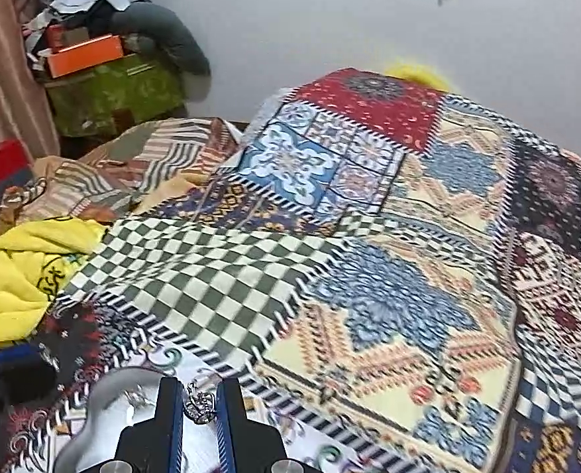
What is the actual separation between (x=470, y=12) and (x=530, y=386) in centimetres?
124.6

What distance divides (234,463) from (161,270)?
0.880 ft

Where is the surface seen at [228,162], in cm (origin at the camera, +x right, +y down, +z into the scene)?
(-8.8, -11.0, 59.6)

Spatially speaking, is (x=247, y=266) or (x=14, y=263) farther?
(x=14, y=263)

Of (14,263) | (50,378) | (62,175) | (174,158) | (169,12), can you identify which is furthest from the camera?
(169,12)

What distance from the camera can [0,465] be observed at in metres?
0.20

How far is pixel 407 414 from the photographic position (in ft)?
0.73

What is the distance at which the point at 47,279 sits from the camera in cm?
44.3

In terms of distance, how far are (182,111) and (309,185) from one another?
4.677 ft

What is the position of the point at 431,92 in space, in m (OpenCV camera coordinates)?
(0.273, -0.268, 0.702)

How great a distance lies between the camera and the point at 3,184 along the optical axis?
0.96 meters

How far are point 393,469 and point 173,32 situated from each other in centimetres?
163.5

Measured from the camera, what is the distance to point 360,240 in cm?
36.5

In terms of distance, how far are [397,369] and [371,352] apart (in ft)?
0.07

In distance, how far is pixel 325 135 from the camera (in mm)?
622

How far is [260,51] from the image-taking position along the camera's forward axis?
1511 millimetres

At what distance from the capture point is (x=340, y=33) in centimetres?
133.6

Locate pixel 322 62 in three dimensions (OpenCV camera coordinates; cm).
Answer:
(14.5, -64.3, 143.3)

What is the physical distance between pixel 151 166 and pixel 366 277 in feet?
2.61

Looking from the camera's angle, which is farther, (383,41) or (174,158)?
(383,41)

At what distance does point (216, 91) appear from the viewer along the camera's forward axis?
1.71 metres

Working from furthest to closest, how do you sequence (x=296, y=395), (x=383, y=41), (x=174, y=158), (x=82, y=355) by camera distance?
(x=383, y=41) > (x=174, y=158) > (x=82, y=355) > (x=296, y=395)
